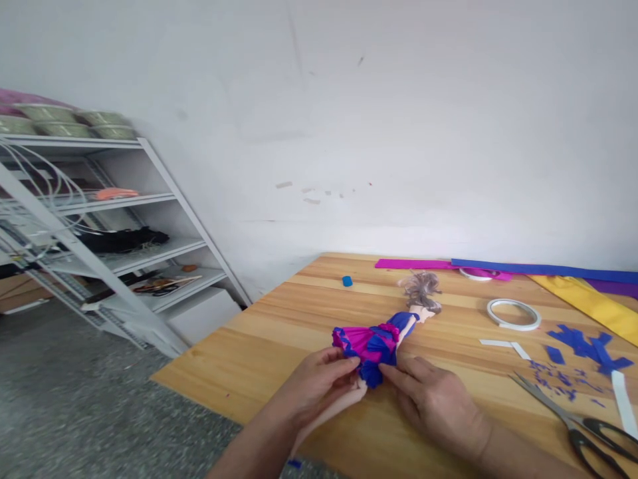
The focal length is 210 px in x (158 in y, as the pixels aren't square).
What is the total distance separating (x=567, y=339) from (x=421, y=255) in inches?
16.57

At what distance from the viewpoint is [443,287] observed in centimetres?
49.3

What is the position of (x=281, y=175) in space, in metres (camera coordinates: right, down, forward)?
(-0.120, -0.294, 0.783)

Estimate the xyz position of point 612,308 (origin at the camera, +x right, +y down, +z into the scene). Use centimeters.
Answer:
(59.5, 19.1, 29.2)

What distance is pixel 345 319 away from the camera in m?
0.482

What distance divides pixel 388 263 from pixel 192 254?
1329mm

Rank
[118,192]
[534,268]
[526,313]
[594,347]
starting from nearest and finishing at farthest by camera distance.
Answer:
[594,347] < [526,313] < [534,268] < [118,192]

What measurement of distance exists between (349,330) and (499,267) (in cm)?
49.1

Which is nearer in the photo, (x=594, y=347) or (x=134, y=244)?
(x=594, y=347)

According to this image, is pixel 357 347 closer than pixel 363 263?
Yes

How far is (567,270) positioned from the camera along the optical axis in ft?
1.348

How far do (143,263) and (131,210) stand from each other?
58.5cm

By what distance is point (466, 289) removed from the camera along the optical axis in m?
0.461

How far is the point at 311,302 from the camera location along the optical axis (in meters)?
0.573

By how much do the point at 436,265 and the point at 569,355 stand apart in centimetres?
36.6

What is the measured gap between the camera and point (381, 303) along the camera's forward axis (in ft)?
1.645

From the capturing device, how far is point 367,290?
0.565m

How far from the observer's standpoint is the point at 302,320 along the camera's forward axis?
516 millimetres

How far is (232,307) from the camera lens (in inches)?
53.47

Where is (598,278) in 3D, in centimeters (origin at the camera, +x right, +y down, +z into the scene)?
(68.3, 13.0, 36.1)

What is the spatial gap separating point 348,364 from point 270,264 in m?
0.933

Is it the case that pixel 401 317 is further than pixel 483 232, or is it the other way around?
pixel 483 232

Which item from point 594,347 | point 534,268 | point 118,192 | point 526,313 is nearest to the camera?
point 594,347
